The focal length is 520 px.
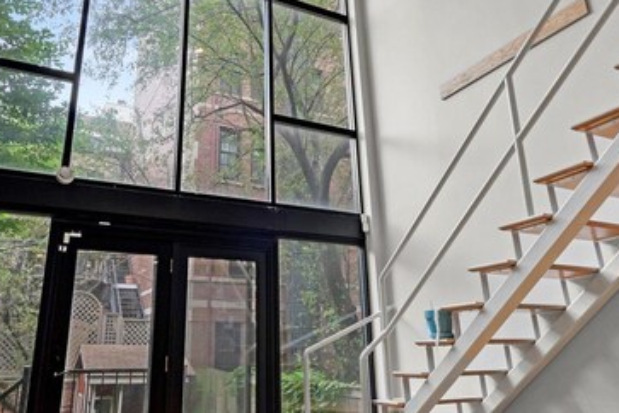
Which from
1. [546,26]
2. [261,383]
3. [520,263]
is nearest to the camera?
[520,263]

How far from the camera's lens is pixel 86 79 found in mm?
4489

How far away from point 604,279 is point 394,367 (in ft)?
7.99

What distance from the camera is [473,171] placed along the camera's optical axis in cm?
443

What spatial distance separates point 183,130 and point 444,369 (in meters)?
3.04

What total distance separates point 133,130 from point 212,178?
84 centimetres

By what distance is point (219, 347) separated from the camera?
455 centimetres

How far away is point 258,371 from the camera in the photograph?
15.3ft

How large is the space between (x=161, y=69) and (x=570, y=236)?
12.5 feet

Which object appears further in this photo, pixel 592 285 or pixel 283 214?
pixel 283 214

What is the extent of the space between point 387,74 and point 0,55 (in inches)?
147

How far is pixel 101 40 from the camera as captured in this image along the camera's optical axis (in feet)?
15.4

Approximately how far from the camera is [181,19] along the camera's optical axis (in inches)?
204

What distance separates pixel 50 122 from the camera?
4222 mm

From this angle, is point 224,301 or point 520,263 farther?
point 224,301

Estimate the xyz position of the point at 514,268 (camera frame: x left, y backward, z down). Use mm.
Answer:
(-1162, -3079, 350)

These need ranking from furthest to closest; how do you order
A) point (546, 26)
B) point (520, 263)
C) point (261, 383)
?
point (261, 383) → point (546, 26) → point (520, 263)

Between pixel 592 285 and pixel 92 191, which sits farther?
pixel 92 191

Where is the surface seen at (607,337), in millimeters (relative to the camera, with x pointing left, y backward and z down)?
(-1815, -3352, 791)

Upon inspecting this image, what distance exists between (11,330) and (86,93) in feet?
6.78

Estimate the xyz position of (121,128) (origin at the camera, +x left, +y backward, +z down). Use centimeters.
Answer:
(170, -454, -70)

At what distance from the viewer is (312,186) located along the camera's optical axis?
5.41 m

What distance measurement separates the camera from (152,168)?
460 cm
